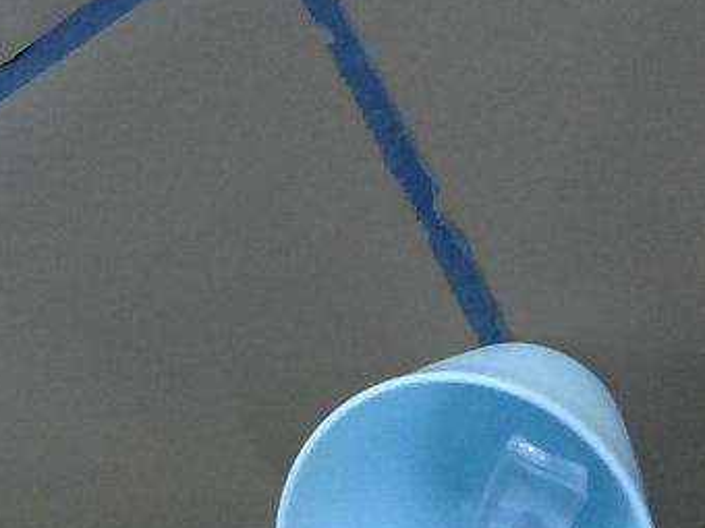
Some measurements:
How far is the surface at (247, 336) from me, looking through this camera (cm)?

I'd say 29.0 centimeters.

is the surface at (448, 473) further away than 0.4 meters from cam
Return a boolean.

False

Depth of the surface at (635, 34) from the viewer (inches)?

That's 9.6 inches.

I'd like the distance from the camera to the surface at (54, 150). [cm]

Approximately 30.4 centimeters.

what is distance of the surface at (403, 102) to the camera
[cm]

26.6 centimeters.

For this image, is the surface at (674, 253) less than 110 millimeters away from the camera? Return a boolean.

False

